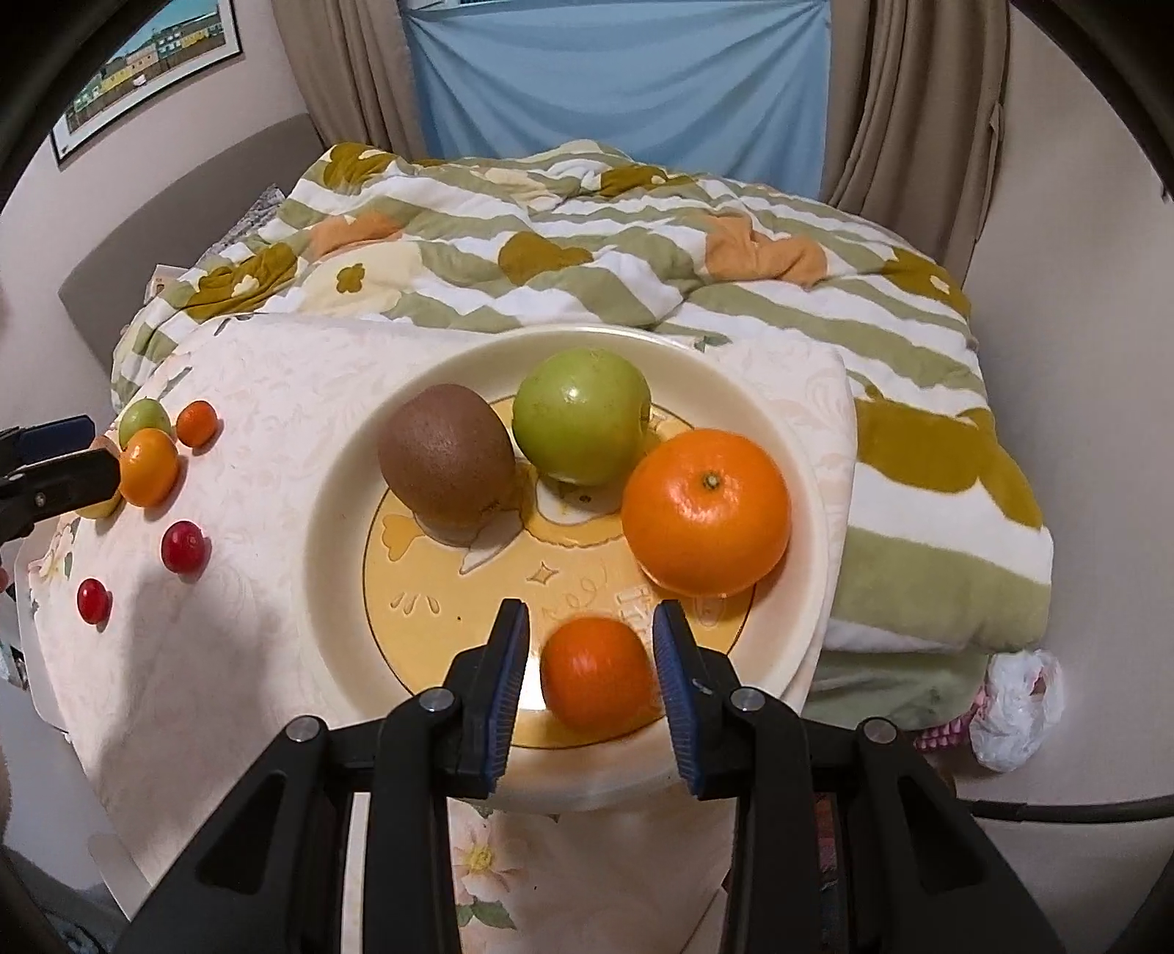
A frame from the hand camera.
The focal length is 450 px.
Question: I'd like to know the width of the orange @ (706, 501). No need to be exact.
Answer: 6 cm

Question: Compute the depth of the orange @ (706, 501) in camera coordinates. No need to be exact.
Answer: 13 cm

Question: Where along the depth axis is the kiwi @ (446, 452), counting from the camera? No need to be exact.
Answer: 16 cm

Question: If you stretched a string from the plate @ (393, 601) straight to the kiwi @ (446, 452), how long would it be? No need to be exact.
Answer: 6 cm

